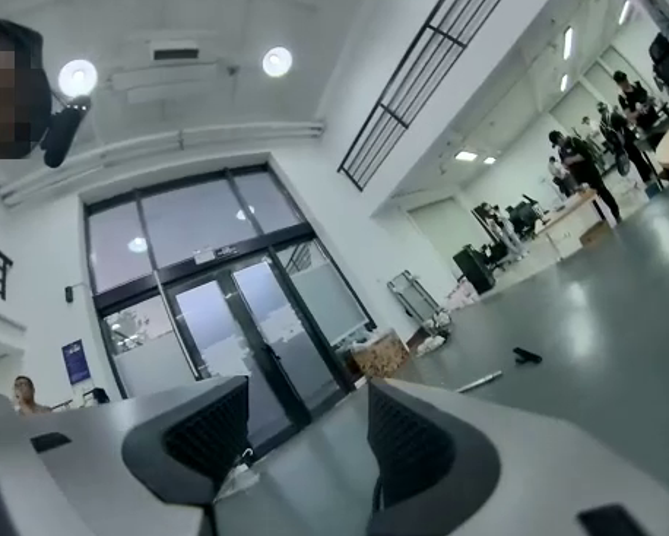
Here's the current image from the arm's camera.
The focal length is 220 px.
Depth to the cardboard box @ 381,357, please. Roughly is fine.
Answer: It's 288 cm away.
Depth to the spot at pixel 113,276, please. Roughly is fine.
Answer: It's 214 cm away.
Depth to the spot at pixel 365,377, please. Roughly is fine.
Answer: It's 304 cm away.
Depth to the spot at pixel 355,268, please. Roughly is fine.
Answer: It's 368 cm away.
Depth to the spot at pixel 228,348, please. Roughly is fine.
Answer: It's 250 cm away.
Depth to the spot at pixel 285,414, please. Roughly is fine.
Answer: It's 246 cm away.
